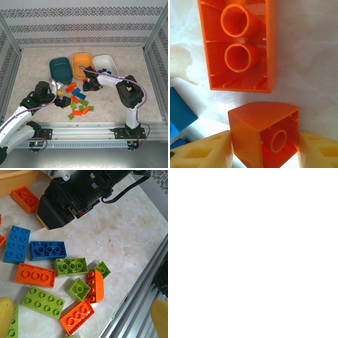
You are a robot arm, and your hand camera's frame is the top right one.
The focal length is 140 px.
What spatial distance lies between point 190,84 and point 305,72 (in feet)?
0.27

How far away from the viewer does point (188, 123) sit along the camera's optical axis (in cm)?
10.3

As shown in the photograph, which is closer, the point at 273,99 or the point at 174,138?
the point at 273,99

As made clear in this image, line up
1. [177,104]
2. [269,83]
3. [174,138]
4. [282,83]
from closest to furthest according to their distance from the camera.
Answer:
1. [269,83]
2. [282,83]
3. [177,104]
4. [174,138]

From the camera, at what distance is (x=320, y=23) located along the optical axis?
68 mm

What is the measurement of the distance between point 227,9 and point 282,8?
3.0cm

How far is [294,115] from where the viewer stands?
0.266 ft

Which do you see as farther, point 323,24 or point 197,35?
point 197,35

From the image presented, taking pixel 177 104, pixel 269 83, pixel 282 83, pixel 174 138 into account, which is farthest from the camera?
pixel 174 138

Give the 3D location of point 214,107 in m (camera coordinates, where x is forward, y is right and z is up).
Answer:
(0.104, -0.029, -0.017)

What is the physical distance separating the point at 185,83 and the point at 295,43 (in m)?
0.08

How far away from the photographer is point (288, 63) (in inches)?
3.11

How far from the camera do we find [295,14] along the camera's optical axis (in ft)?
0.23

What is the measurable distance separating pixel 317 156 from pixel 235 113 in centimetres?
4.7

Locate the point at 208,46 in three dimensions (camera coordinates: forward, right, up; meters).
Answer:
(0.066, -0.021, 0.018)

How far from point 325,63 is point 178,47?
0.314ft

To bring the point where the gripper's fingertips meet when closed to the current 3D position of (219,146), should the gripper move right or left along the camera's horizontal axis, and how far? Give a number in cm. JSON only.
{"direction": "left", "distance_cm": 2.5}

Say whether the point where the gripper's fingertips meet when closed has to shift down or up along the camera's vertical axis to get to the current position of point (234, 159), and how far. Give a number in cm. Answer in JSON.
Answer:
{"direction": "down", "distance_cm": 2.6}

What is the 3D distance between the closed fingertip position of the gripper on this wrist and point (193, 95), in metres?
0.06

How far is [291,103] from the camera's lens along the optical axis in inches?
3.35

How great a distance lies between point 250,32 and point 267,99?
4.3 cm

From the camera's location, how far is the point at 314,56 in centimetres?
7.3

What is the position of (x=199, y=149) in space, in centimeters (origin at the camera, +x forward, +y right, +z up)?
(7.3, -2.8, -3.4)

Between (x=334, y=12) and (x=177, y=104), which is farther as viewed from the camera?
(x=177, y=104)

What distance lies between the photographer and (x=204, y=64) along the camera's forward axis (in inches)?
3.80

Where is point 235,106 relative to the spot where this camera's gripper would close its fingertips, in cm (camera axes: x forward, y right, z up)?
(0.6, -2.1, 2.1)

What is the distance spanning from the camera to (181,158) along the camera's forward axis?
61mm
